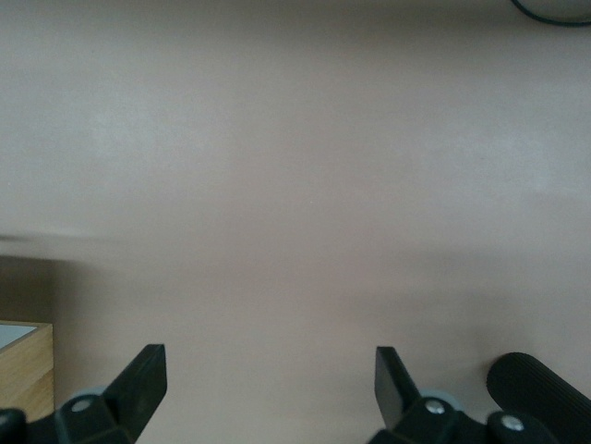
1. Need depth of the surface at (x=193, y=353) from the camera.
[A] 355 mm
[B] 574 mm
[B] 574 mm
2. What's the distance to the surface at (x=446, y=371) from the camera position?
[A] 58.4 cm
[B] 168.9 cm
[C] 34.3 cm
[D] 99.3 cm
[A] 58.4 cm
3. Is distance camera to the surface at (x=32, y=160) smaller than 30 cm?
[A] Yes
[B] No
[B] No
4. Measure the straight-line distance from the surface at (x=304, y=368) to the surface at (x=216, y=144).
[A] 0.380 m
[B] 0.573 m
[A] 0.380 m
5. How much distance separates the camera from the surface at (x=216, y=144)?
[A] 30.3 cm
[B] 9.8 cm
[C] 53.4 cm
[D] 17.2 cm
[C] 53.4 cm
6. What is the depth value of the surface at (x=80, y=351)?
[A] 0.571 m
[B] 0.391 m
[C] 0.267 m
[A] 0.571 m
